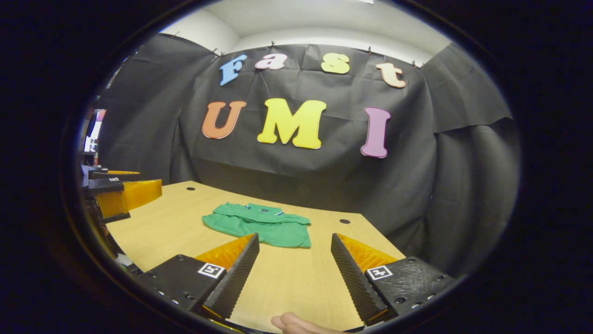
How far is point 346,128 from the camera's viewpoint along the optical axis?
71.7 cm

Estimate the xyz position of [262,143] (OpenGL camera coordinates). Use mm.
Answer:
(-185, 163, -763)

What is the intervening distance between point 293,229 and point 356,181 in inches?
17.14

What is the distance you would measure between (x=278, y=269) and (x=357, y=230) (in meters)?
0.40

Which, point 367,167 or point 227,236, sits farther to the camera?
point 367,167

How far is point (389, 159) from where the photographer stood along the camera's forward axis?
0.69 m

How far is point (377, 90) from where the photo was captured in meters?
0.70

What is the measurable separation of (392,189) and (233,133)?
94.9cm

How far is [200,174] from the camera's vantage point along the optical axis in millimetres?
796

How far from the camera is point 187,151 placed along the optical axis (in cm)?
78.1

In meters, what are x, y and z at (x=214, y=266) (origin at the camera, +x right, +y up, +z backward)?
(-0.053, -0.069, -0.064)

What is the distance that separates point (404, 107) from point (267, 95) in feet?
2.75

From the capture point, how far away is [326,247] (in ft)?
1.36

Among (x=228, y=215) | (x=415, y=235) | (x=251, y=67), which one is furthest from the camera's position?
(x=251, y=67)

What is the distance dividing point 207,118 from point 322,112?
71.4 centimetres

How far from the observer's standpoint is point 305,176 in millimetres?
749

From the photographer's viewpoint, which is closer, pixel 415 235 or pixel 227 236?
pixel 227 236

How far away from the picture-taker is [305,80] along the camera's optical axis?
0.75 meters

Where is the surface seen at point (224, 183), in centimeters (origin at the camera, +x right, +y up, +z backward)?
(-42.3, -8.4, -79.7)

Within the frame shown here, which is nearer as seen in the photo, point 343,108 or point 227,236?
point 227,236

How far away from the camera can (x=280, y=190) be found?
0.78 metres

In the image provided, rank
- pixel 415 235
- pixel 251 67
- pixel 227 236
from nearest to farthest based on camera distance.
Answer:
1. pixel 227 236
2. pixel 415 235
3. pixel 251 67

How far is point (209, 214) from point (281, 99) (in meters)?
0.75
